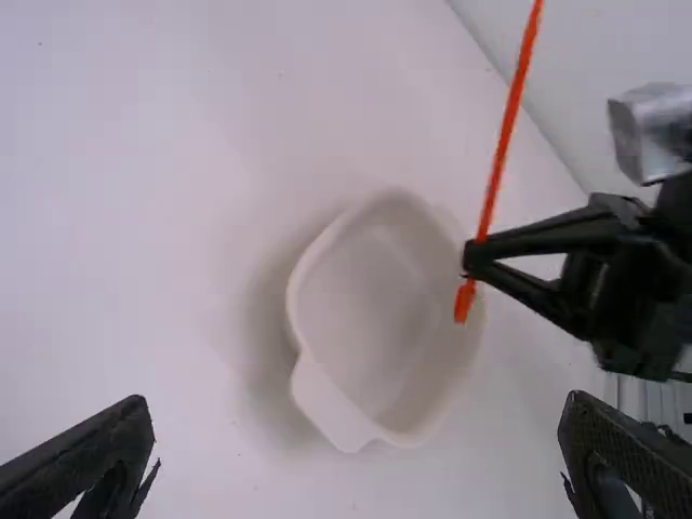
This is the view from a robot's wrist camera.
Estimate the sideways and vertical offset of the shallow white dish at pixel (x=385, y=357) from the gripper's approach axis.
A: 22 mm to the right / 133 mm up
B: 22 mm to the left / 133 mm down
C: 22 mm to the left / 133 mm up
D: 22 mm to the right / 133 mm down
D

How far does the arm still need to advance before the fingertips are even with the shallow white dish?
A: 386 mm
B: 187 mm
B

